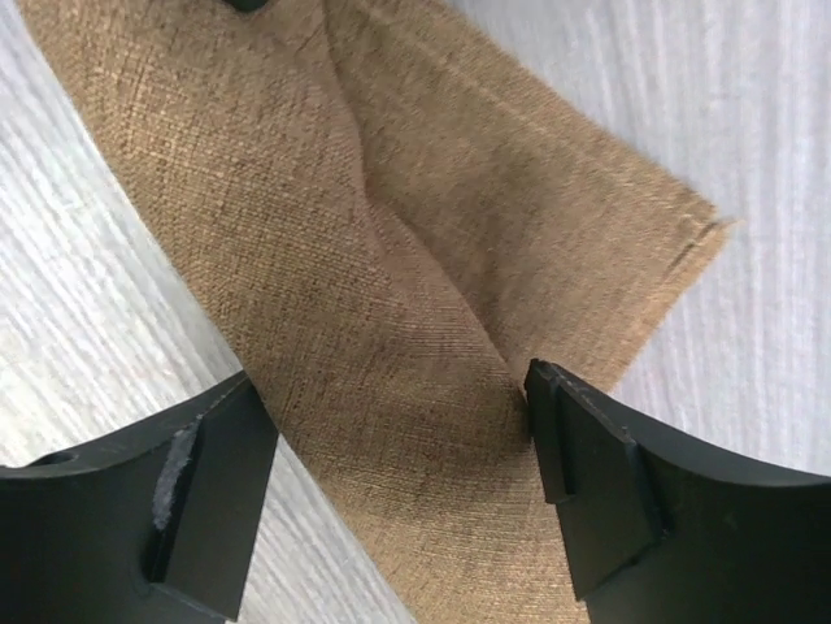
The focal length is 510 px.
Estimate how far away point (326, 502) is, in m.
0.18
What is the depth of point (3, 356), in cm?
13.7
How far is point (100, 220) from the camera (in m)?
0.13
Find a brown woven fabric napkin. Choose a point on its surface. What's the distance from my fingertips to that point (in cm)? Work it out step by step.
Where the fingertips would meet: at (407, 373), depth ≈ 14.9 cm
Brown woven fabric napkin: at (394, 220), depth ≈ 13.7 cm
Ahead = object depth - fingertip depth = 13.7 - 14.9 = -1.2 cm
Right of the fingertips ≈ -0.4 cm
Down from the fingertips ≈ -4.2 cm
Total distance = sqrt(ahead^2 + right^2 + down^2) = sqrt((-1.2)^2 + (-0.4)^2 + (-4.2)^2) = 4.4 cm
